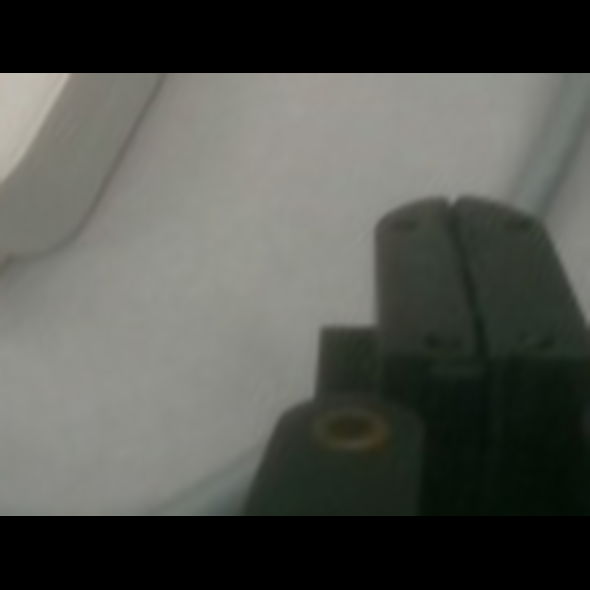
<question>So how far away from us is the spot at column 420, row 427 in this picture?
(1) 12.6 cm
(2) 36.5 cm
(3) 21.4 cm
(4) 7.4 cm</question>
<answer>4</answer>
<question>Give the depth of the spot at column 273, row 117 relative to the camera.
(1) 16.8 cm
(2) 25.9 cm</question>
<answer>1</answer>
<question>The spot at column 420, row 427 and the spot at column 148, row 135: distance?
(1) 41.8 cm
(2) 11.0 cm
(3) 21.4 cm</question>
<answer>2</answer>
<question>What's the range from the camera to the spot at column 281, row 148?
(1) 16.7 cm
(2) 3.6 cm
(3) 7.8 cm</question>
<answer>1</answer>
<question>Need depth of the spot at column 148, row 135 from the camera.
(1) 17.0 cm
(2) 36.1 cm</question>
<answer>1</answer>
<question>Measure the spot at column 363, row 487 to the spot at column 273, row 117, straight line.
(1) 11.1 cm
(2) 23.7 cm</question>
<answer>1</answer>
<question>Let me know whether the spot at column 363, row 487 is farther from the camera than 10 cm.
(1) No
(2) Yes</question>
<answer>1</answer>
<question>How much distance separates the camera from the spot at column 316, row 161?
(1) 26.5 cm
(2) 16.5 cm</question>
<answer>2</answer>
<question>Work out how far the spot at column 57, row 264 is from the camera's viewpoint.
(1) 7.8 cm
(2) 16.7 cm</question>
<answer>2</answer>
